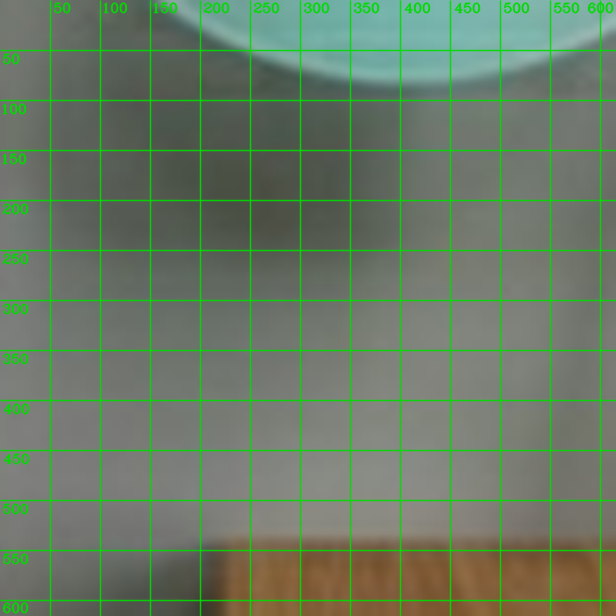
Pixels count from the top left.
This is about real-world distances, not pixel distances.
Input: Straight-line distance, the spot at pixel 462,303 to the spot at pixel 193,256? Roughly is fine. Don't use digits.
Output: Fifty-five millimetres.
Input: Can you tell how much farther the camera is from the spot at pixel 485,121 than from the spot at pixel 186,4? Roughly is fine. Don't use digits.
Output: Fifty-eight millimetres.
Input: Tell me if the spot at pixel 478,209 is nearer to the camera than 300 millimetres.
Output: Yes.
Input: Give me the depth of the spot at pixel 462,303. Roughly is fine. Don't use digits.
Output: Two hundred forty-two millimetres.
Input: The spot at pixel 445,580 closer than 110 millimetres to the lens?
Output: No.
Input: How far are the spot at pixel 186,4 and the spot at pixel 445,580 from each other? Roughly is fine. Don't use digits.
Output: One hundred thirty-one millimetres.
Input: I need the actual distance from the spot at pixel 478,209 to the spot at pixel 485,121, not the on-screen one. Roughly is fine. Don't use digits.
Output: Seventeen millimetres.
